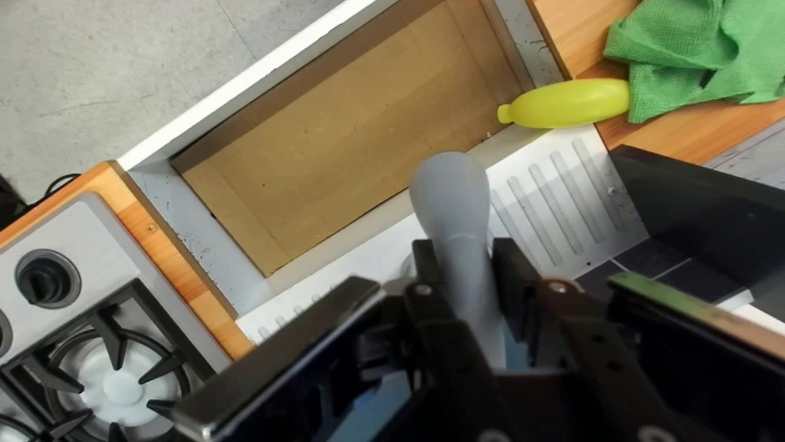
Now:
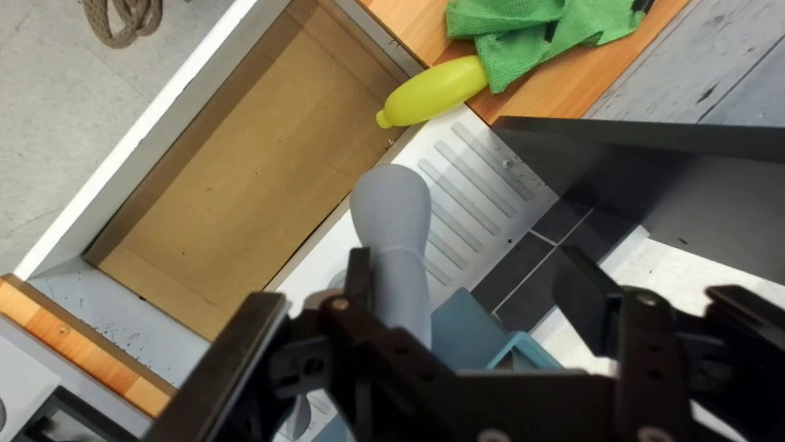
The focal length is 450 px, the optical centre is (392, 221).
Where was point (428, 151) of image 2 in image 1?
[542, 158]
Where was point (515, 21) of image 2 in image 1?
[681, 60]
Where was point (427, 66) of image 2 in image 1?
[569, 77]
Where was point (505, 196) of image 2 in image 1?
[599, 221]
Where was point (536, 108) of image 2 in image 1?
[659, 146]
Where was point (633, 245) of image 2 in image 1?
[733, 305]
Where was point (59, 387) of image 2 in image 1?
[136, 279]
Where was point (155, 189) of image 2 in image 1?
[256, 116]
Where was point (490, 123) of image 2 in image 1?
[610, 148]
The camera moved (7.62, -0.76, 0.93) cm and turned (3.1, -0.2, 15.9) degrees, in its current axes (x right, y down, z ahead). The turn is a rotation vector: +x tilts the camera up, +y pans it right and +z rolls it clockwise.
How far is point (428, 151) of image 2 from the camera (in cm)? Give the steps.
Same point in image 1: (542, 158)
Lens distortion: small
Corrected for the turn = (542, 158) rotated by (-3.1, 0.2, -15.9) degrees = (523, 144)
Disparity in x = 523 - 428 = 95 px
Pixels from centre = 523 - 392 = 131 px
Depth = (focal length * move right - pixels from centre * move ahead) / disparity = (450 * 7.62 - 131 * 0.93) / 95 = (3429 - 121.83) / 95 = 3307.17 / 95 = 34.8 cm
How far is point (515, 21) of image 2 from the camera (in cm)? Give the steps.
Same point in image 1: (681, 60)
Lens distortion: small
Corrected for the turn = (681, 60) rotated by (-3.1, 0.2, -15.9) degrees = (626, 15)
Disparity in x = 626 - 515 = 111 px
Pixels from centre = 626 - 392 = 234 px
Depth = (focal length * move right - pixels from centre * move ahead) / disparity = (450 * 7.62 - 234 * 0.93) / 111 = (3429 - 217.62) / 111 = 3211.38 / 111 = 28.9 cm
